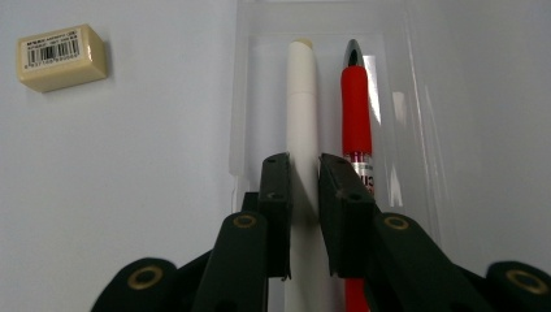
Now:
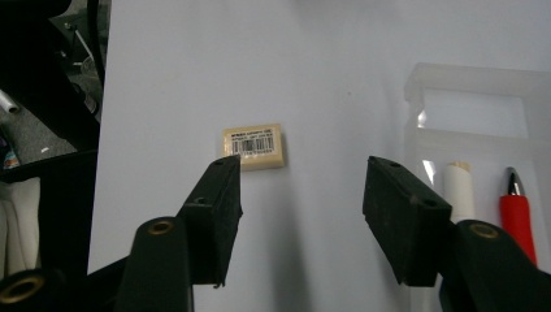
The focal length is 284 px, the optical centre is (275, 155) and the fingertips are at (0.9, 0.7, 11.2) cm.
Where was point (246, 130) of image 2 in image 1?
[46, 36]
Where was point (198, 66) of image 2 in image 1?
out of view
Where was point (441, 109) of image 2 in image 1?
out of view
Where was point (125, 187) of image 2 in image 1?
out of view
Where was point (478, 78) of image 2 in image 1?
out of view
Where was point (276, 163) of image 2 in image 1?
[88, 71]
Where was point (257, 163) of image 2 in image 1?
[61, 73]
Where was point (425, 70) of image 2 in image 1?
out of view
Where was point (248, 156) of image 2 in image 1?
[48, 66]
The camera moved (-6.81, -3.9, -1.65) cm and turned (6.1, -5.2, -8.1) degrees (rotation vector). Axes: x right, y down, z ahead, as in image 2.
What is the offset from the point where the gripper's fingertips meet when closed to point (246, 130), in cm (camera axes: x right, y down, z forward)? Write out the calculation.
In image 1: (46, 36)
Lens distortion: small
With the camera's turn undone = (46, 36) rotated by (-6.1, 5.2, 8.1) degrees = (108, 50)
Disparity in x = 108 - 246 = -138 px
Pixels from centre = 108 - 275 = -167 px
Depth = (focal length * move right - pixels from centre * move ahead) / disparity = (284 * (-6.81) - (-167) * (-1.65)) / (-138) = (-1934.04 - 275.55) / (-138) = -2209.59 / (-138) = 16.0 cm
Right of the camera = (x - centre x) * depth / focal length = (246 - 275) * 16.0 / 284 = -1.6 cm
Down from the camera = (y - centre y) * depth / focal length = (130 - 155) * 16.0 / 284 = -1.4 cm
Offset = (right, down, depth) - fingertips = (-1.6, -1.4, 16.0) - (0.9, 0.7, 11.2) = (-2.5, -2.1, 4.8) cm
Is that point where the fingertips would close? no
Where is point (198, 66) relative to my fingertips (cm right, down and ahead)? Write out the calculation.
In image 1: out of view, so can't triangulate
Estimated depth ≈ 19.3 cm
Right of the camera = (x - centre x) * depth / focal length = (198 - 275) * 19.3 / 284 = -5.2 cm
Down from the camera = (y - centre y) * depth / focal length = (66 - 155) * 19.3 / 284 = -6.0 cm
Offset = (right, down, depth) - fingertips = (-5.2, -6.0, 19.3) - (0.9, 0.7, 11.2) = (-6.1, -6.7, 8.1) cm
Is that point where the fingertips would close? no
